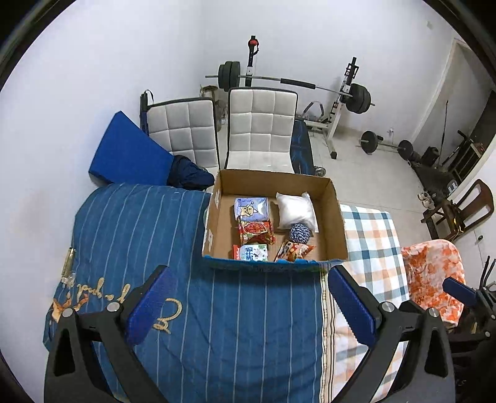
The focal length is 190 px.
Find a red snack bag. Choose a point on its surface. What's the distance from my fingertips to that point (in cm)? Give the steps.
Where the fingertips would meet: pixel (248, 259), depth ~ 13.1 cm
Red snack bag: pixel (254, 231), depth ~ 49.2 cm
Ahead = object depth - fingertip depth = 49.2 - 13.1 = 36.1 cm
Right of the fingertips ~ 1.3 cm
Down from the fingertips ~ 2.1 cm
Distance = sqrt(ahead**2 + right**2 + down**2) = sqrt(36.1**2 + 1.3**2 + 2.1**2) = 36.2 cm
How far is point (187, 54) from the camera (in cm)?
110.7
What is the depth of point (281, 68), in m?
1.58
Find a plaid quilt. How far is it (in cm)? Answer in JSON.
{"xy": [374, 263], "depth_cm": 49.3}
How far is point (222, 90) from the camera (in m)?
1.70
